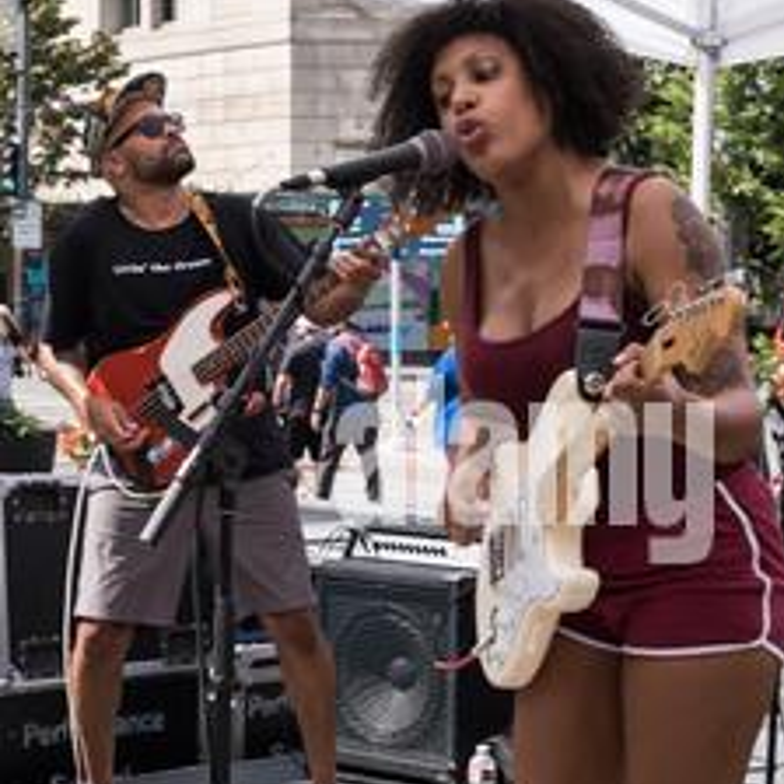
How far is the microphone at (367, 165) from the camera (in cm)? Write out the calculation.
Opposite edges: (281, 192), (446, 137)
True span parallel to the image plane ≈ 24.8 cm
Span in the image = √((446 − 281)² + (192 − 137)²) = 174 px
Focal length ≈ 2050 px
Depth = focal length × true span / span in the image = 2050 × 24.8 / 174 = 292.2 cm
